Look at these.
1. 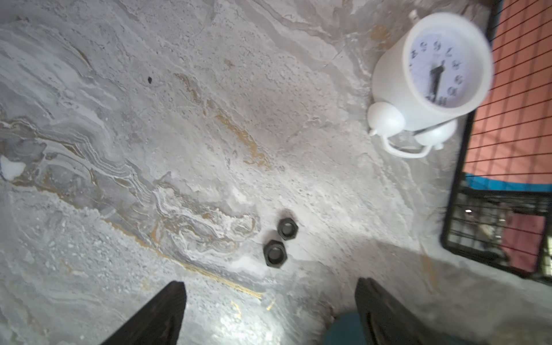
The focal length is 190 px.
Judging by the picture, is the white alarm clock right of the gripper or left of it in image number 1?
right
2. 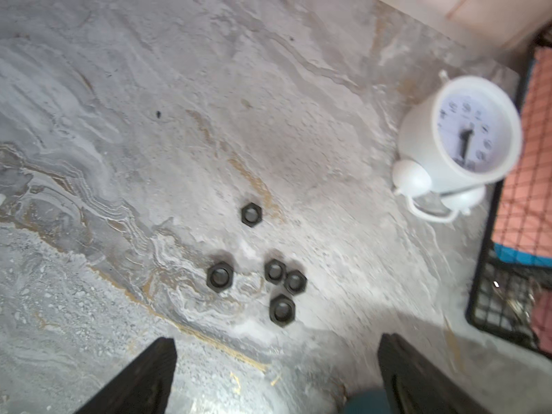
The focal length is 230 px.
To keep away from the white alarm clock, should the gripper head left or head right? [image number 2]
left
